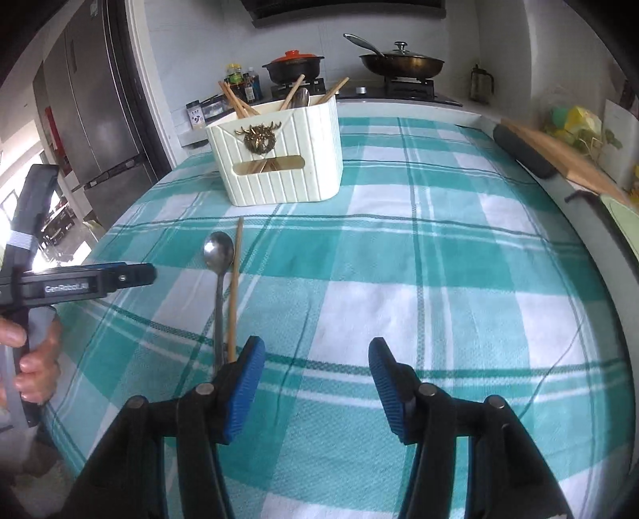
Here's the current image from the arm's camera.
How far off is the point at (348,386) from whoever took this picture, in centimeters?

15.2 cm

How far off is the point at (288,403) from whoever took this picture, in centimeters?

14.9 cm

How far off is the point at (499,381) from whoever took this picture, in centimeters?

12.9 cm

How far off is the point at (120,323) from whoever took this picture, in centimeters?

21.6 cm

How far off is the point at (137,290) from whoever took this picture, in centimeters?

25.0 cm

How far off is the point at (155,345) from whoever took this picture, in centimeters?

19.2 cm

